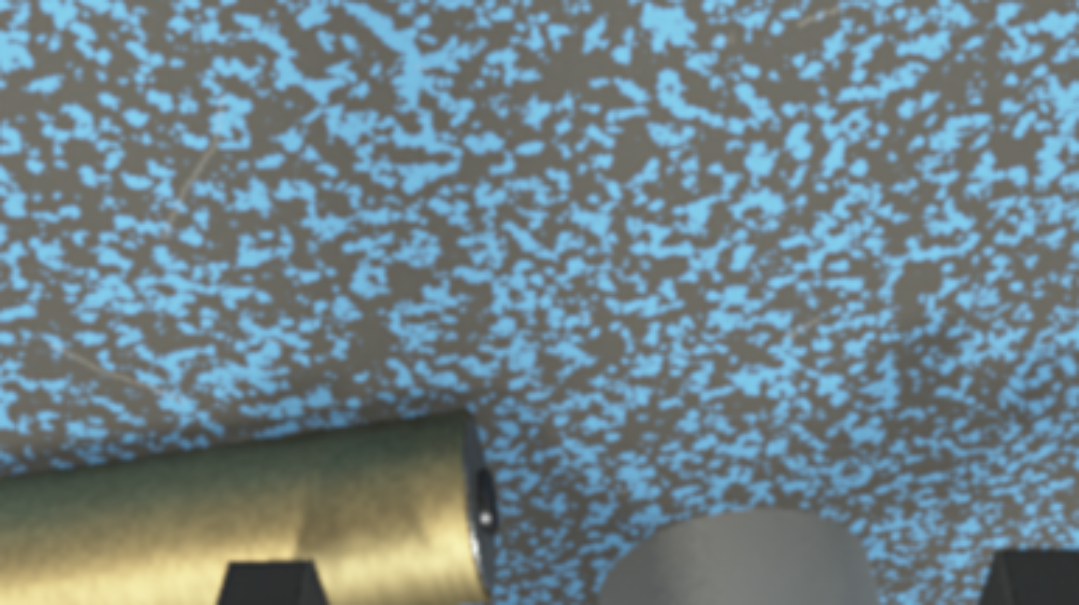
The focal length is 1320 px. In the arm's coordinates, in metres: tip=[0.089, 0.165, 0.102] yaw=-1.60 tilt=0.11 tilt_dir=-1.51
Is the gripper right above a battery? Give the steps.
Battery: pixel (172, 544)
Spot straight below the gripper: (624, 346)
Gap right in the image ≈ -0.048 m
Gap up in the image ≈ -0.005 m
Image right, in the arm's axes = (cos(yaw), sin(yaw)) = (cos(-1.60), sin(-1.60)) = (-0.029, -1.000)
Image up, in the arm's axes = (-sin(yaw), cos(yaw)) = (1.000, -0.029)
Move = gap right * image right + gap up * image up = -0.048 * (-0.029, -1.000) + (-0.005) * (1.000, -0.029) = (-0.004, 0.048) m
Goal = tip + move = (0.089, 0.165) + (-0.004, 0.048) = (0.085, 0.213) m
Length of the move = sqrt((-0.004)^2 + 0.048^2) = 0.048 m
Lined up (within 0.02 m)? 0.048 >= 0.02, so no
